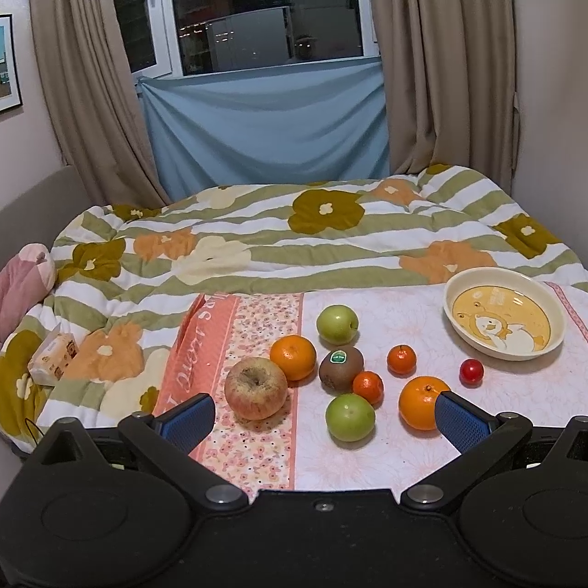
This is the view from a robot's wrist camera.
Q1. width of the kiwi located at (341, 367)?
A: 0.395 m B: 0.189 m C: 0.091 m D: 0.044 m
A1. D: 0.044 m

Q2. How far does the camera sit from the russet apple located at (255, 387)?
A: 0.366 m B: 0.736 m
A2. A: 0.366 m

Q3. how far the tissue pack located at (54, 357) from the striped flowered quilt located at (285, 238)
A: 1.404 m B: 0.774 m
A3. B: 0.774 m

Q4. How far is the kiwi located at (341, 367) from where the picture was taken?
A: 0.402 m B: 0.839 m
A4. A: 0.402 m

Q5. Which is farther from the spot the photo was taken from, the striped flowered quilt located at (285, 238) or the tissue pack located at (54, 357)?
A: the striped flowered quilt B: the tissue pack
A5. A: the striped flowered quilt

